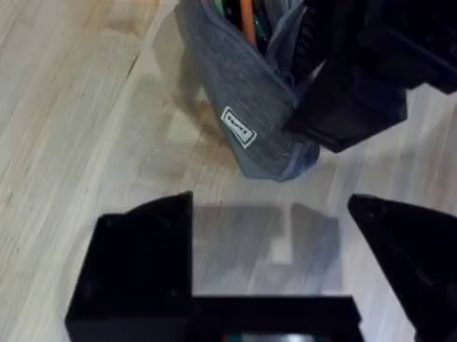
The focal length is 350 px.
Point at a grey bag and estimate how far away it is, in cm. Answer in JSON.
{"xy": [254, 95], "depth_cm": 27.9}
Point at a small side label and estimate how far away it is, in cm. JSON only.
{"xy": [246, 134], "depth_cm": 30.1}
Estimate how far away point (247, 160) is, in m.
0.315
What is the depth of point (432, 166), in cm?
33.9
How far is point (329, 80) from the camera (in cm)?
19.6
